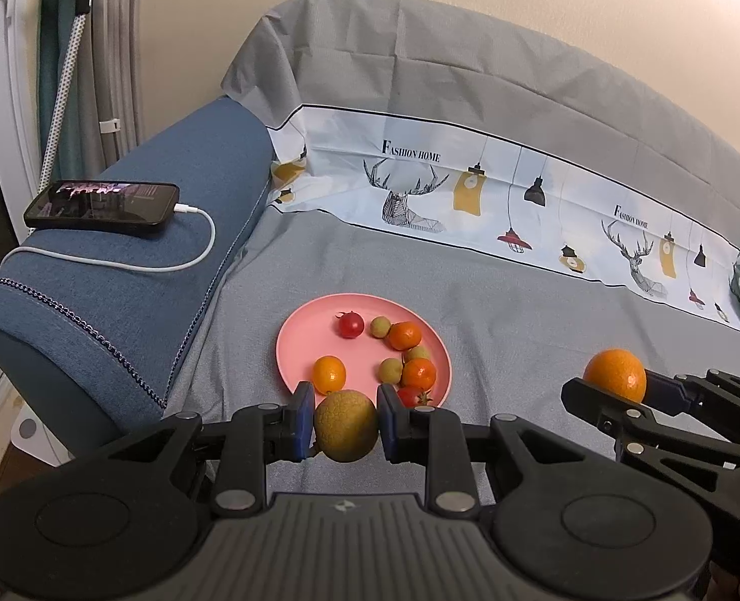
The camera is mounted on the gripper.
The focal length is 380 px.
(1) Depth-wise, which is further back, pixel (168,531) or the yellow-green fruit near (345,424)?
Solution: the yellow-green fruit near (345,424)
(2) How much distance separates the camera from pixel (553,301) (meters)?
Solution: 0.592 m
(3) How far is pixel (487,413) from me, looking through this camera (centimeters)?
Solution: 39.6 cm
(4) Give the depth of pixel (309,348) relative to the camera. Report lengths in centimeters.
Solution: 41.4 cm
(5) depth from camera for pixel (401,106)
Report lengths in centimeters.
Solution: 66.6 cm
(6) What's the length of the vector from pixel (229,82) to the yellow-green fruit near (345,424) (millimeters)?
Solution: 759 mm
